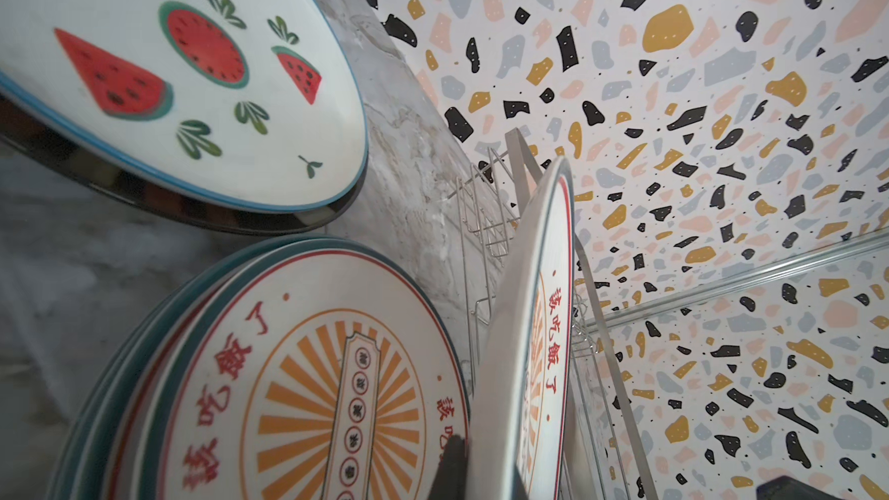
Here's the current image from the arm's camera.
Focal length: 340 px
Would the hand remain short of the plate near (310, 406) following a 20 millimeters forward move along its axis? Return a boolean.
True
From the jaws, how far left or right is the plate near (310, 406) (millimetres)?
Left 72 millimeters.
